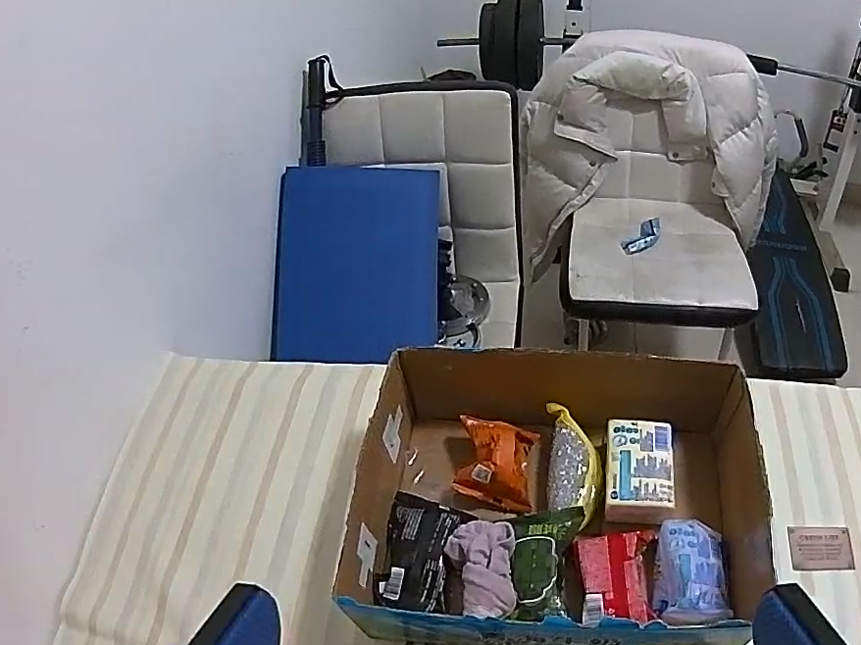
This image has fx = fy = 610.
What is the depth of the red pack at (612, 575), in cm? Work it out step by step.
True size ≈ 5.3 cm
Edge pixels: (581, 575), (645, 576)
Apparent size = √((645 − 581)² + (576 − 575)²) = 64 px
Depth = focal length × true size / apparent size = 610 × 5.3 / 64 = 50.5 cm
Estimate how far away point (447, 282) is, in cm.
114.0
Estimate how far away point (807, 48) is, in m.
1.61
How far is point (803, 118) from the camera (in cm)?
179.5
